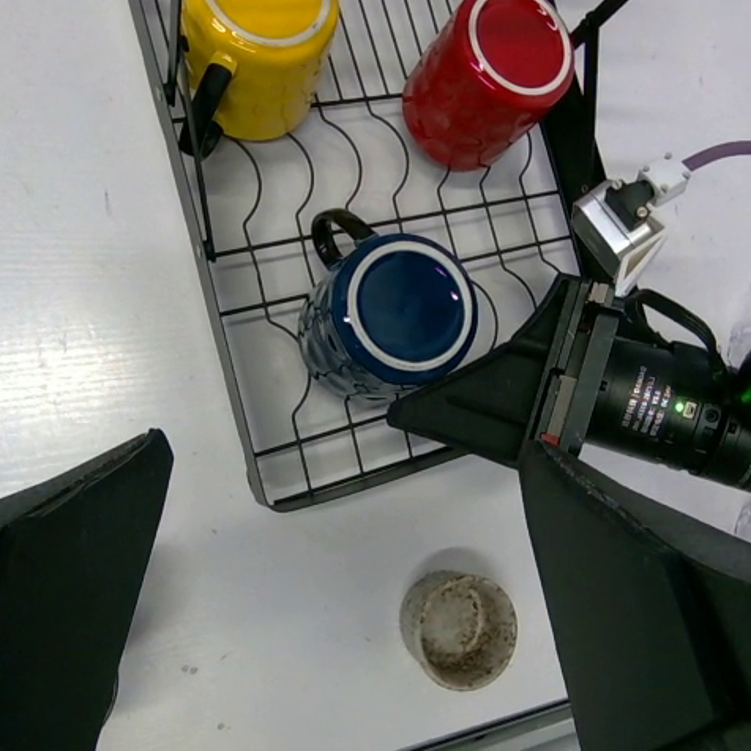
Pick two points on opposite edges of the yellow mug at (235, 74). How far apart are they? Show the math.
True size ≈ 7.3 cm
Edge pixels: (188, 74), (317, 74)
Size in pixels = 317 - 188 = 129 px
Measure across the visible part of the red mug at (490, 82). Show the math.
True size ≈ 8.0 cm
Edge pixels: (440, 31), (532, 124)
Size in pixels = sqrt((532 - 440)^2 + (124 - 31)^2) = 131 px
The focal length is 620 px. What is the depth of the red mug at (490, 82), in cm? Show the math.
Distance = focal length * true size / size in pixels = 620 * 8.0 / 131 = 37.9 cm
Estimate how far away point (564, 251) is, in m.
0.483
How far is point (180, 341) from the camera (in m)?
0.397
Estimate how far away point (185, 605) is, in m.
0.381
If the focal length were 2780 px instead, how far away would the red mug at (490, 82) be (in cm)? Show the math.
Distance = focal length * true size / size in pixels = 2780 * 8.0 / 131 = 169.8 cm
